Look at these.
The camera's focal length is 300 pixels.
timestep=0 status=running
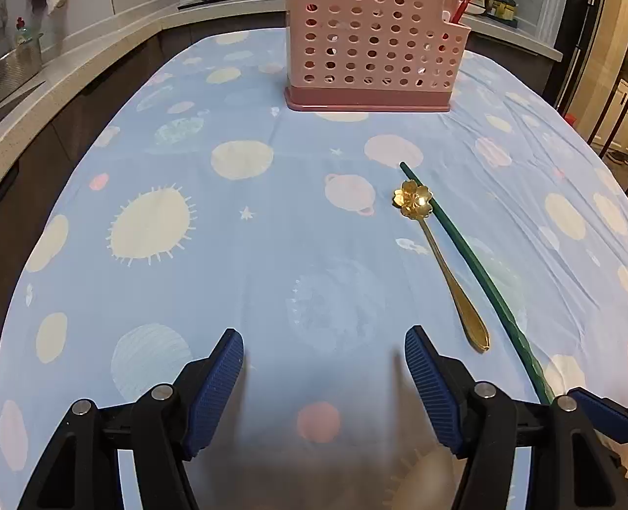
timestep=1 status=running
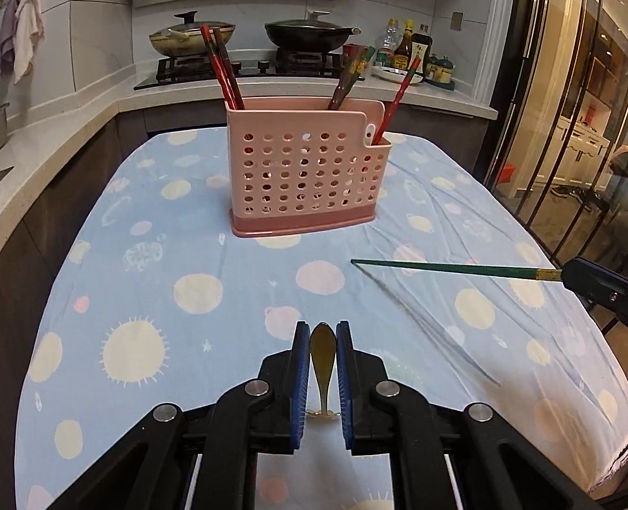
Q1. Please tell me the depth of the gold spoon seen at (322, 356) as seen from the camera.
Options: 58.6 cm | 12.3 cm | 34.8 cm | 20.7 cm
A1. 12.3 cm

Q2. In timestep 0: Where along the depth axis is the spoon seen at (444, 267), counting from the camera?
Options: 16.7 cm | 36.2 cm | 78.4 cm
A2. 16.7 cm

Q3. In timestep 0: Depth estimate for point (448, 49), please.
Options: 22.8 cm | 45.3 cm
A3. 22.8 cm

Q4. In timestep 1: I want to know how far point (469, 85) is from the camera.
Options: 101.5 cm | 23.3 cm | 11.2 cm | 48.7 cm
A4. 101.5 cm

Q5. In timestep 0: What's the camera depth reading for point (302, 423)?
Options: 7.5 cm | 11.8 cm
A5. 11.8 cm

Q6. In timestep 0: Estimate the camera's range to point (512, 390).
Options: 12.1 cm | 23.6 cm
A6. 12.1 cm

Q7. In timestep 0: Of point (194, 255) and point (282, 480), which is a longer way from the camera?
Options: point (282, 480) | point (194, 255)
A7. point (194, 255)

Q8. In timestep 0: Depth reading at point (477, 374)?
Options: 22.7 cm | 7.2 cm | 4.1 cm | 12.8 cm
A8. 12.8 cm

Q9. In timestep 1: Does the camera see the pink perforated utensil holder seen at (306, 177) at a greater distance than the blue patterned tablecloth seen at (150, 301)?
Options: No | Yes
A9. Yes

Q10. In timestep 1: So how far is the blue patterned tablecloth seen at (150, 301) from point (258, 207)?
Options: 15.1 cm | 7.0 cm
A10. 15.1 cm

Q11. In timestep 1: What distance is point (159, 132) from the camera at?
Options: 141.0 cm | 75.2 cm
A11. 75.2 cm

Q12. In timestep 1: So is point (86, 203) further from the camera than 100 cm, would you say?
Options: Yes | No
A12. No

